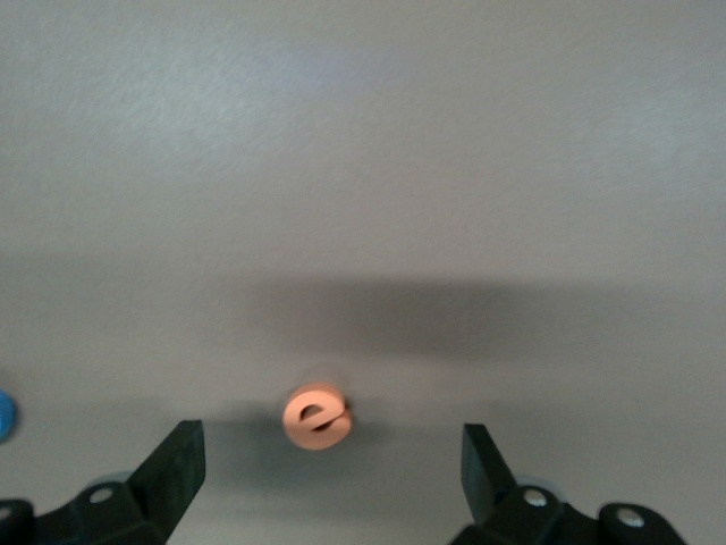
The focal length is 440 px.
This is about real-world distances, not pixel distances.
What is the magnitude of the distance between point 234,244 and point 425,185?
0.256 feet

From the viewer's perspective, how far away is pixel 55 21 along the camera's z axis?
0.156 metres

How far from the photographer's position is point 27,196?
164 mm

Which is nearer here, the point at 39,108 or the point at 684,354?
the point at 39,108

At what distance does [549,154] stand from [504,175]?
20 millimetres

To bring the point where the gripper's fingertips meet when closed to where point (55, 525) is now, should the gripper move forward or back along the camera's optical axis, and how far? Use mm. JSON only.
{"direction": "back", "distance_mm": 62}

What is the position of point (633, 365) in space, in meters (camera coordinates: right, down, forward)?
(0.115, 0.039, 0.187)

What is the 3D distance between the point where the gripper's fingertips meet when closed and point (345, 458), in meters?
0.030

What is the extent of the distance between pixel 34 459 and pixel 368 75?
0.204 m

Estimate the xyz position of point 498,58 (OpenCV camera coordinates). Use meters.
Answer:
(0.050, -0.082, 0.166)

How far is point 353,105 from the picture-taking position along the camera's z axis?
0.166m

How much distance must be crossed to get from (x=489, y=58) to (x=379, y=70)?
0.042 m

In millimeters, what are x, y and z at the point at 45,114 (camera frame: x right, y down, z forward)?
(-118, -59, 160)

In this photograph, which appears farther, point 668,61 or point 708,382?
point 708,382

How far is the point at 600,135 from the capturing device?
17.2 cm

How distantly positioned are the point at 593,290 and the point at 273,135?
0.143 meters

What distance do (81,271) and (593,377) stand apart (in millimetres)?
214

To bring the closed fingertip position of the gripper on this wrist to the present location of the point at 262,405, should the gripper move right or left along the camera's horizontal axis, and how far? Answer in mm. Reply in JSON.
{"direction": "left", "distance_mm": 32}

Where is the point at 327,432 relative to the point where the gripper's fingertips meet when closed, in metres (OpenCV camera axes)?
(-0.005, 0.003, 0.012)

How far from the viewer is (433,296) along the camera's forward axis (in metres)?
0.178

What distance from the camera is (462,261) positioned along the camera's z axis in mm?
177

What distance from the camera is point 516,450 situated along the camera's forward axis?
19.0cm

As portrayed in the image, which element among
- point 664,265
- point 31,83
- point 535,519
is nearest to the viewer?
point 535,519

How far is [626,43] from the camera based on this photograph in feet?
0.549

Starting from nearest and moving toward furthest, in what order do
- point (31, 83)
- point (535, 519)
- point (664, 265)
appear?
point (535, 519)
point (31, 83)
point (664, 265)

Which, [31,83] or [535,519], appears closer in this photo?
[535,519]

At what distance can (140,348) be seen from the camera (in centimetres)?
17.5
